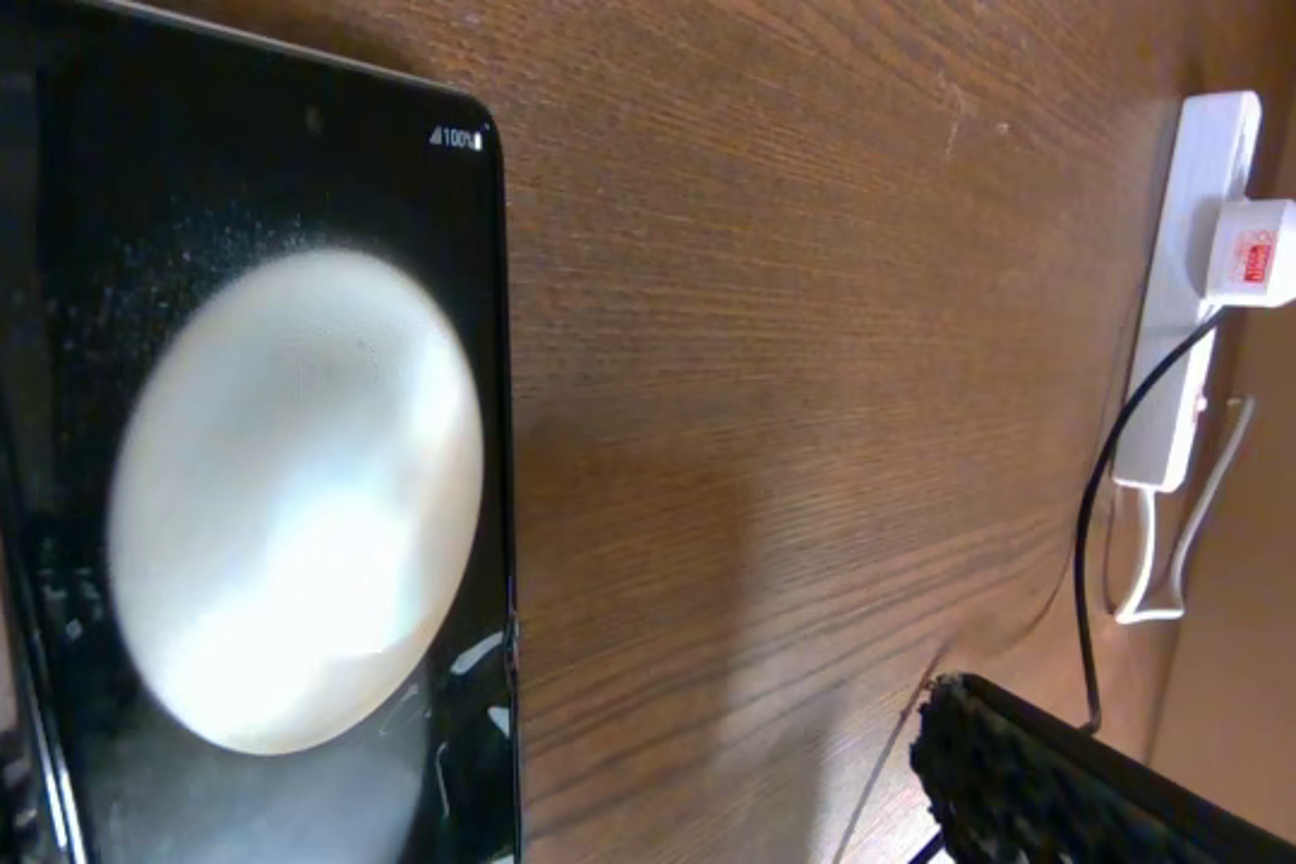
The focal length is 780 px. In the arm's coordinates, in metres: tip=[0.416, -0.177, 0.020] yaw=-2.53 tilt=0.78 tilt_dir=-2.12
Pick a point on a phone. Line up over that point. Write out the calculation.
Phone: pixel (123, 152)
Going straight down, the gripper lands at: (445, 638)
Error right in the picture ≈ -0.038 m
Error up in the picture ≈ 0.064 m
Picture right, in the arm's axes = (cos(yaw), sin(yaw)) = (cos(-2.53), sin(-2.53)) = (-0.819, -0.574)
Picture up, in the arm's axes = (-sin(yaw), cos(yaw)) = (0.574, -0.819)
Move = error right × picture right + error up × picture up = -0.038 × (-0.819, -0.574) + 0.064 × (0.574, -0.819) = (0.068, -0.031) m
Target = tip + move = (0.416, -0.177) + (0.068, -0.031) = (0.484, -0.208) m
Distance to move = √(0.068² + (-0.031)²) = 0.075 m
Already lined up (within 0.02 m)? 0.075 ≥ 0.02, so no
